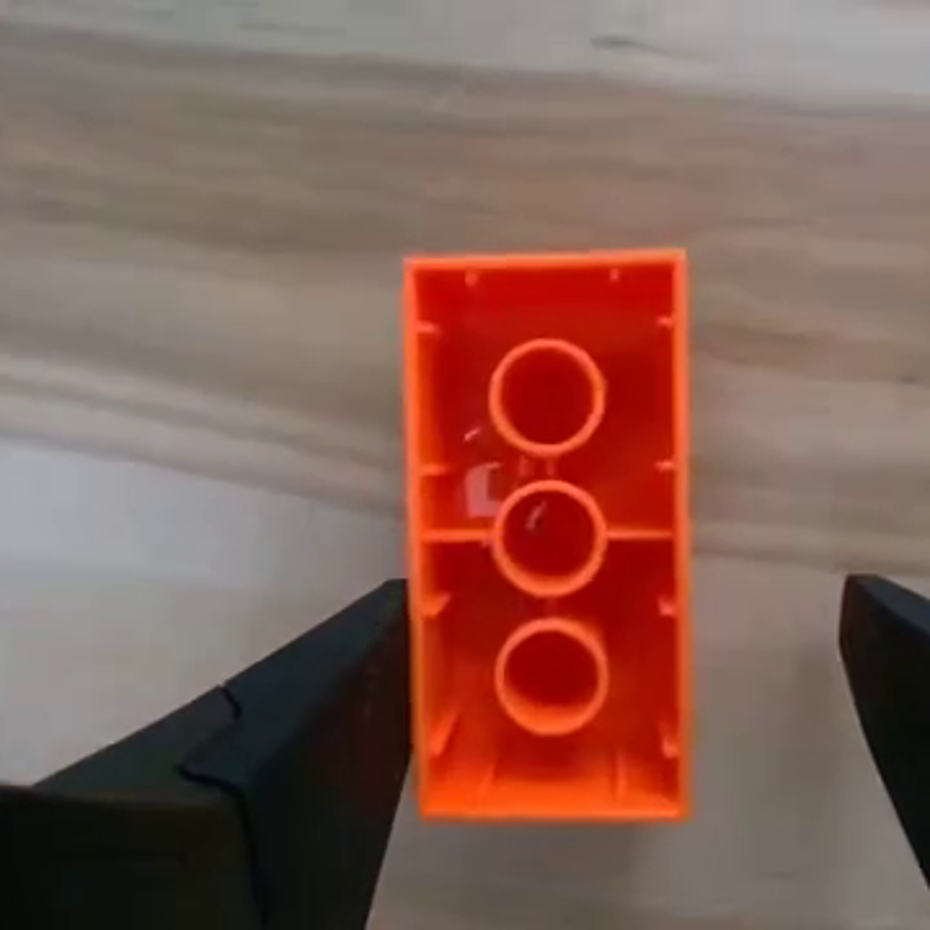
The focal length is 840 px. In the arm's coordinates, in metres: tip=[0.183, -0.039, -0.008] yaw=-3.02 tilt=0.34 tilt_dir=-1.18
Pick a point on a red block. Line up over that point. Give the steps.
Red block: at (548, 595)
Where the gripper would land: (646, 609)
Gap right in the picture ≈ -0.011 m
Gap up in the picture ≈ 0.004 m
Picture right, in the arm's axes = (cos(yaw), sin(yaw)) = (cos(-3.02), sin(-3.02)) = (-0.993, -0.121)
Picture up, in the arm's axes = (-sin(yaw), cos(yaw)) = (0.121, -0.993)
Move = gap right × picture right + gap up × picture up = -0.011 × (-0.993, -0.121) + 0.004 × (0.121, -0.993) = (0.011, -0.003) m
Target = tip + move = (0.183, -0.039) + (0.011, -0.003) = (0.194, -0.042) m
Distance to move = √(0.011² + (-0.003)²) = 0.011 m
Lined up before the move (within 0.02 m)? 0.011 < 0.02, so yes
